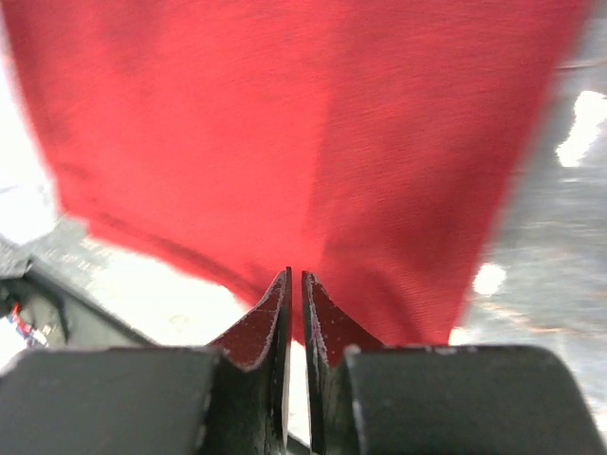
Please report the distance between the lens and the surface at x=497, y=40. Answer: 107 mm
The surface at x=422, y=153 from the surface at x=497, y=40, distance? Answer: 39 mm
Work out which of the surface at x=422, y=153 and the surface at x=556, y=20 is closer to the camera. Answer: The surface at x=556, y=20
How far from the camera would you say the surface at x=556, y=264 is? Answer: 125 mm
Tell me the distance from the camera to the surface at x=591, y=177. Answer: 109 mm
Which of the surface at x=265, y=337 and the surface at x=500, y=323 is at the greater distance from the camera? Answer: The surface at x=500, y=323
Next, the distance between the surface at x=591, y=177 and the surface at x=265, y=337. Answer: 106 mm
